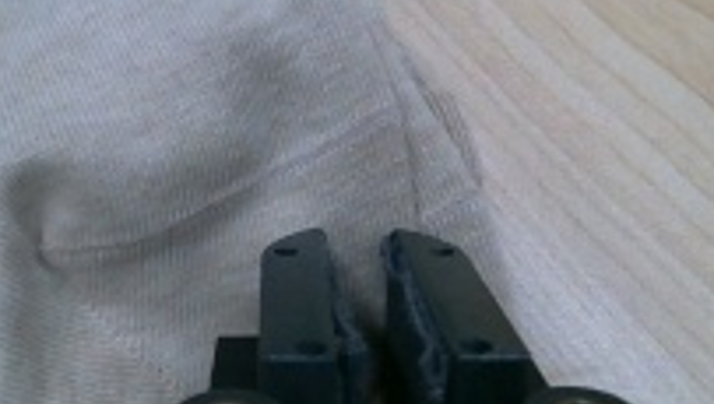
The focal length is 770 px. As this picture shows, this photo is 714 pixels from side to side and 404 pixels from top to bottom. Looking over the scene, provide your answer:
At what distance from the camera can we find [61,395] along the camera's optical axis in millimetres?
96

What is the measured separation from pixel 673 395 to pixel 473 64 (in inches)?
2.63

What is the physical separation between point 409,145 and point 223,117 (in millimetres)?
28

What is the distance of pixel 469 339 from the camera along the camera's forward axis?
0.073m

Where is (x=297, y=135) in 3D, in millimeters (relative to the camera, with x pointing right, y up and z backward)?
(-9, 10, -114)

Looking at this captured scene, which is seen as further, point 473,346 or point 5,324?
point 5,324

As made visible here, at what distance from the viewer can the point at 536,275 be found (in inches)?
5.16

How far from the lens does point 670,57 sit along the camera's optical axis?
0.153m

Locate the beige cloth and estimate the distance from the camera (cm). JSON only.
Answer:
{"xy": [110, 226], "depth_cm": 10.2}

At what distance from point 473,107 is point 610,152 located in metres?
0.026

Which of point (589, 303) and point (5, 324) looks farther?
point (589, 303)

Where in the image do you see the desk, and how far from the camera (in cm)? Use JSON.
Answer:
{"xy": [673, 138], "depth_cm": 14.6}

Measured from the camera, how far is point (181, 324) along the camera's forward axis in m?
0.100

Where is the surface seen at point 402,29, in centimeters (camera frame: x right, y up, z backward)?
(0.8, 3.2, -14.6)

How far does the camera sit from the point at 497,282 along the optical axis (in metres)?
0.126

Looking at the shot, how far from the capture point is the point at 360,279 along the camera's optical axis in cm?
10.3

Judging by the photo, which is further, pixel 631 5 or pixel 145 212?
pixel 631 5

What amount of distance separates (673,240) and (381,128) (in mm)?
59

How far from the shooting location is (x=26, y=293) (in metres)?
0.097
